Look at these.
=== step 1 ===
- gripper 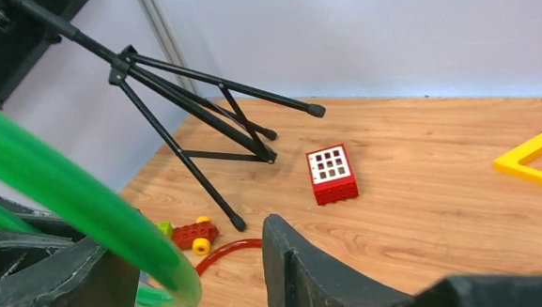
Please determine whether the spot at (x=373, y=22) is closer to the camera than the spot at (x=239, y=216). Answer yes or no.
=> no
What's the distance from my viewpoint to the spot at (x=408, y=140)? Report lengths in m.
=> 0.693 m
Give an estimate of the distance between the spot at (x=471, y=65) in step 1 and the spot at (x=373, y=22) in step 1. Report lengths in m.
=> 0.174 m
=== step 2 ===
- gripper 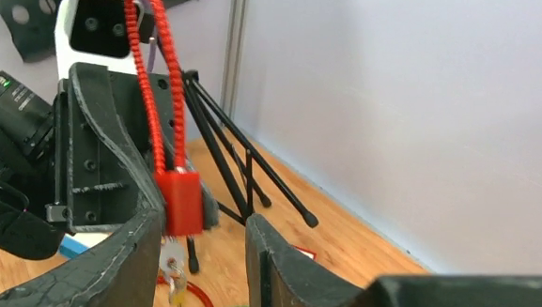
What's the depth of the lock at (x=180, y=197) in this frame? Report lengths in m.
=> 0.179 m
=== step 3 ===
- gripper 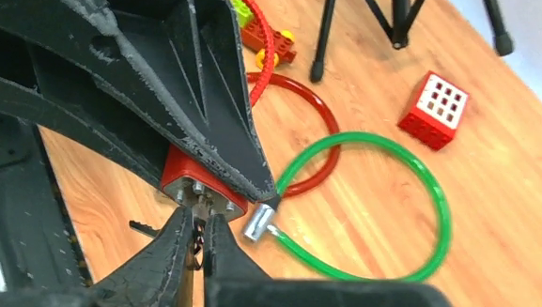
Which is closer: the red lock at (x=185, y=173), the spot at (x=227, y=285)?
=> the spot at (x=227, y=285)
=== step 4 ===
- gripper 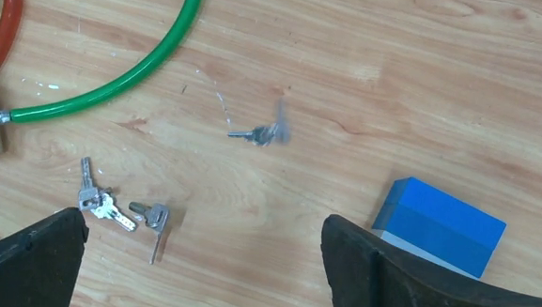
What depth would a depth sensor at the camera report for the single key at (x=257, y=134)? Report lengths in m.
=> 0.301 m
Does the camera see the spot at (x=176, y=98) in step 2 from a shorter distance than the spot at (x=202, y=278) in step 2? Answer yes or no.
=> yes
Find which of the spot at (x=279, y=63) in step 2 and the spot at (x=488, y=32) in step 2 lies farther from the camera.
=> the spot at (x=279, y=63) in step 2
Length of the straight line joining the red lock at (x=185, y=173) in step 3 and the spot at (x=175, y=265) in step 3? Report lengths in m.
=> 0.052 m
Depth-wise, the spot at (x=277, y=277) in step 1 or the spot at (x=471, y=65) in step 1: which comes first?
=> the spot at (x=277, y=277) in step 1
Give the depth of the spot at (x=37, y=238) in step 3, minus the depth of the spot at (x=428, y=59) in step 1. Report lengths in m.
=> -0.406 m
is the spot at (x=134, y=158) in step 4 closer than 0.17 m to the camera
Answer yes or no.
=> no
